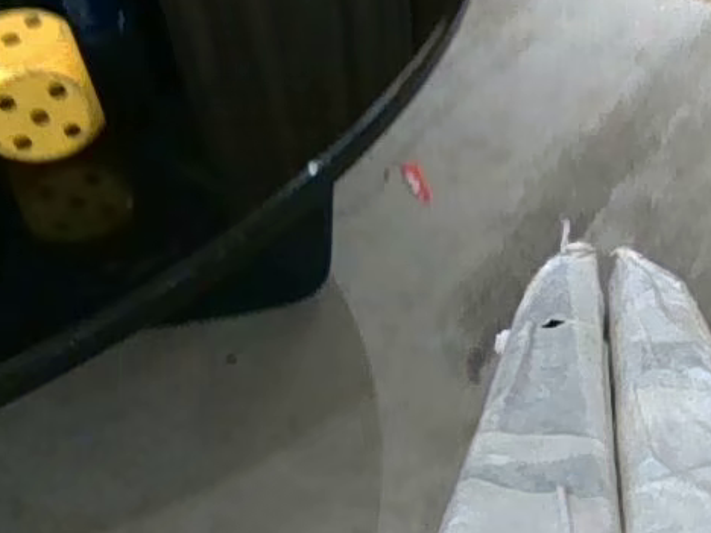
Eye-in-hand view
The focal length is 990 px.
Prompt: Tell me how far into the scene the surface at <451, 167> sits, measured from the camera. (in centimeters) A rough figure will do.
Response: 112 centimeters

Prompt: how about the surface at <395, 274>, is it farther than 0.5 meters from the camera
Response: yep

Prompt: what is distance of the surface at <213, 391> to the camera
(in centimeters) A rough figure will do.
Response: 94 centimeters

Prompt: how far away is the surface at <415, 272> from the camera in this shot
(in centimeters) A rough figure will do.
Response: 101 centimeters

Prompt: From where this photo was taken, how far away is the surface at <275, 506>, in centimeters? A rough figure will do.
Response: 84 centimeters

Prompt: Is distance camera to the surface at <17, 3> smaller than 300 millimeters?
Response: nope

